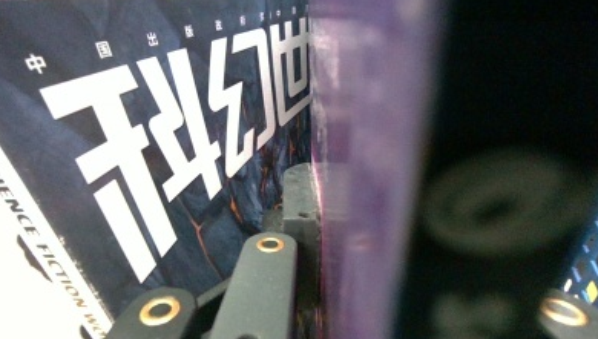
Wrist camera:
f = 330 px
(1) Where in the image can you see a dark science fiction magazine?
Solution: (160,140)
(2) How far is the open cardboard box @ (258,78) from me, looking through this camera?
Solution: not in the image
